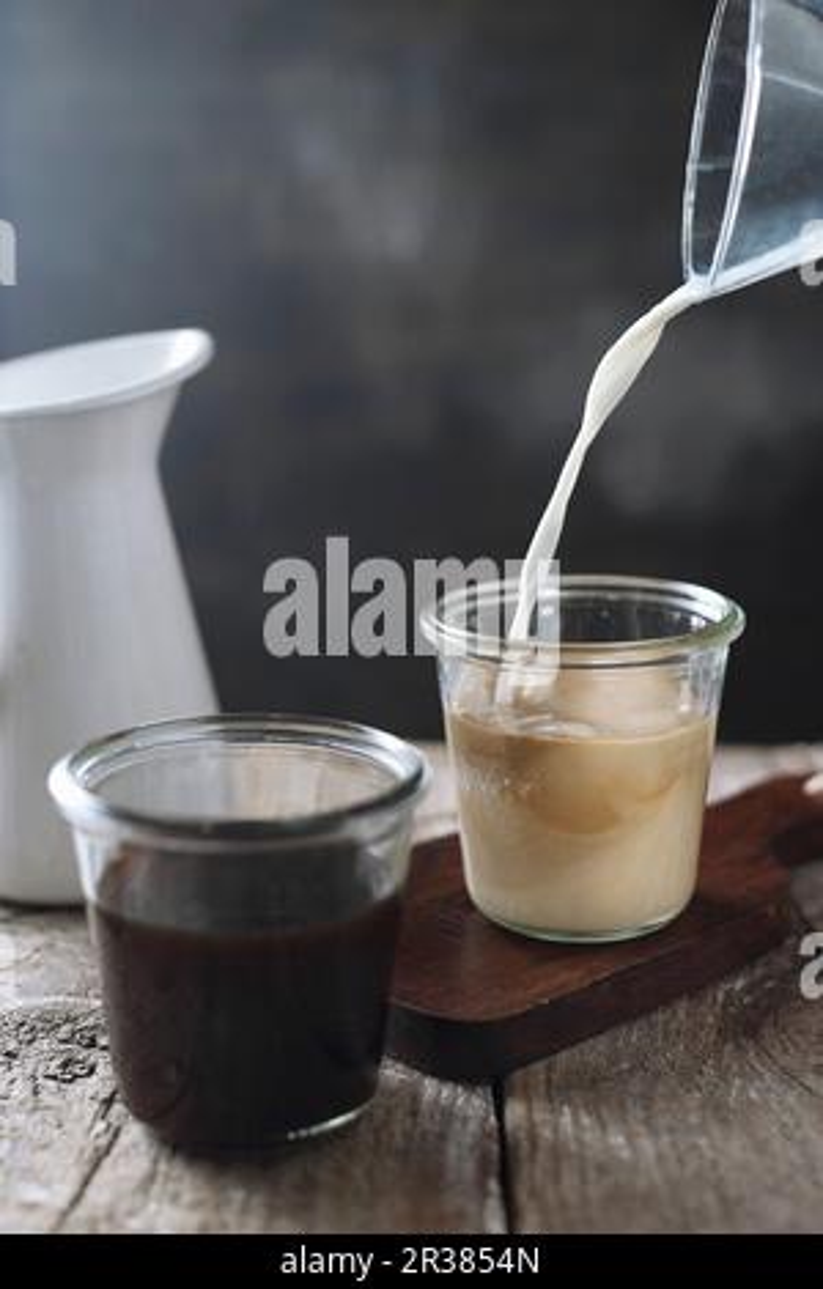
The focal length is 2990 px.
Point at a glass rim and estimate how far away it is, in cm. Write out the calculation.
Position in the image: (234, 730)
Edges: (50, 785), (429, 769)
Apparent size = sqrt((429 - 50)^2 + (785 - 769)^2) = 379 px
Real size ≈ 9.2 cm
Distance from the camera = focal length * real size / apparent size = 2990 * 9.2 / 379 = 72.6 cm
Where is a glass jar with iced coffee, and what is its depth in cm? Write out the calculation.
Position in the image: (582, 750)
Edges: (571, 939), (591, 580)
Apparent size = sqrt((591 - 571)^2 + (939 - 580)^2) = 360 px
Real size ≈ 9.3 cm
Distance from the camera = focal length * real size / apparent size = 2990 * 9.3 / 360 = 77.2 cm
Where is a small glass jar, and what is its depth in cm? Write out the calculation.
Position in the image: (242, 914)
Edges: (242, 717), (248, 1145)
Apparent size = sqrt((248 - 242)^2 + (1145 - 717)^2) = 428 px
Real size ≈ 9.8 cm
Distance from the camera = focal length * real size / apparent size = 2990 * 9.8 / 428 = 68.5 cm
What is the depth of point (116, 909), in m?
0.69
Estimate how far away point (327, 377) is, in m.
1.01
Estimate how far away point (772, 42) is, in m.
0.74
